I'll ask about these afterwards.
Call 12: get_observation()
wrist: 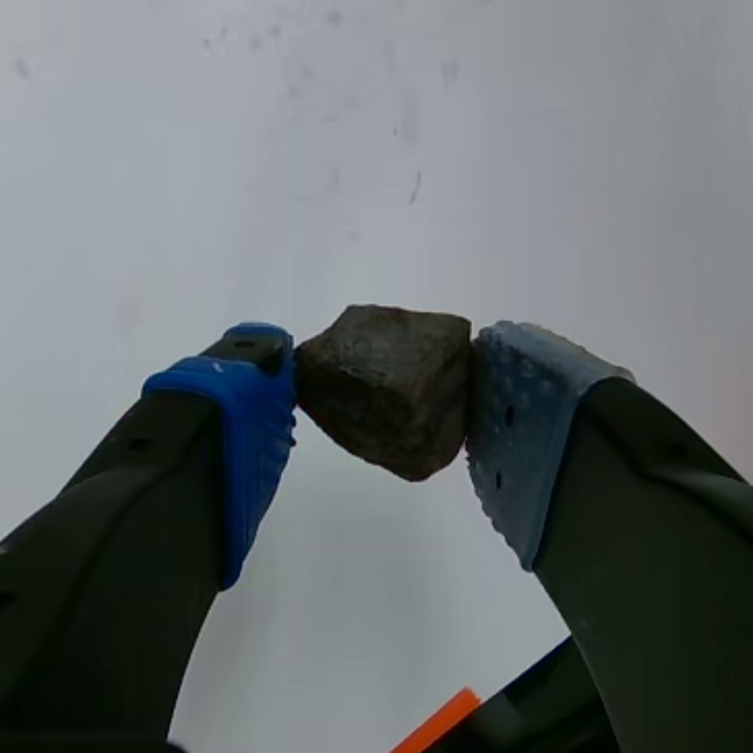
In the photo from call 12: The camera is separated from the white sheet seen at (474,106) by 18.7 centimetres.
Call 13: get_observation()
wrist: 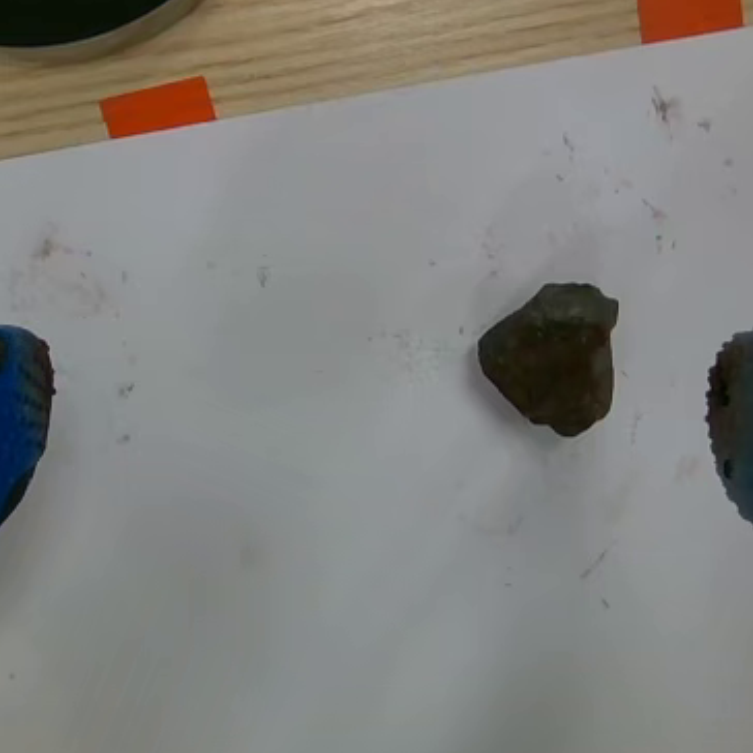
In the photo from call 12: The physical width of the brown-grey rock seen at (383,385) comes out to 2.7 centimetres.
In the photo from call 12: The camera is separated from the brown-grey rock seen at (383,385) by 11.8 centimetres.
